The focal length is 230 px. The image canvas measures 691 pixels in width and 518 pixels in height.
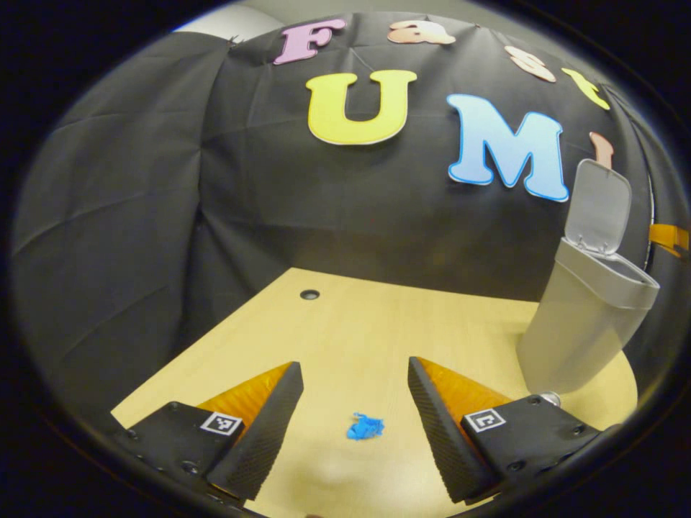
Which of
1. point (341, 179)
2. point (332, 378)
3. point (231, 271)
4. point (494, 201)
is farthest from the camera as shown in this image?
point (231, 271)

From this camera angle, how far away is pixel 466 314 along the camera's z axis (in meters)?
0.560

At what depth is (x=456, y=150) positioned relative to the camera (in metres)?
0.514

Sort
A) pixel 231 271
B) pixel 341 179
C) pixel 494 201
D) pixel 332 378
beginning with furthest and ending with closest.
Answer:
pixel 231 271 → pixel 341 179 → pixel 494 201 → pixel 332 378

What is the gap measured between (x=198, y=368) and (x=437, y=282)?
697mm

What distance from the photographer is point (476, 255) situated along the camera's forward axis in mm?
576

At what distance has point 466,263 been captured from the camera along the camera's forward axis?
1.982 ft

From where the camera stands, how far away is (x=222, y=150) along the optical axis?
2.438 ft

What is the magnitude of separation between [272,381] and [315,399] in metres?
0.281

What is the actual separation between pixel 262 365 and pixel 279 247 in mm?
512

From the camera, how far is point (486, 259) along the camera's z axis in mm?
563

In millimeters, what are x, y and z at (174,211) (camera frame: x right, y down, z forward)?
(-718, -230, 754)

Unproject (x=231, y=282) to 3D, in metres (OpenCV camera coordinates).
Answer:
(-0.516, 0.116, 0.946)

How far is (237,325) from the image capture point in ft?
1.610

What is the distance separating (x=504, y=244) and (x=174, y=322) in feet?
4.319

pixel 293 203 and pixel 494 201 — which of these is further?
pixel 293 203

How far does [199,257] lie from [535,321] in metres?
1.252

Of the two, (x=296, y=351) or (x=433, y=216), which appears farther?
(x=433, y=216)

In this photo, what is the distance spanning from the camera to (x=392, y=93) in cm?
51.1

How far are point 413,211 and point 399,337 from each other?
39.3 cm

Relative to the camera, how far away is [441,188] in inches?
22.32

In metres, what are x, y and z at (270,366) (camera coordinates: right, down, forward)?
(-0.147, 0.233, 0.383)
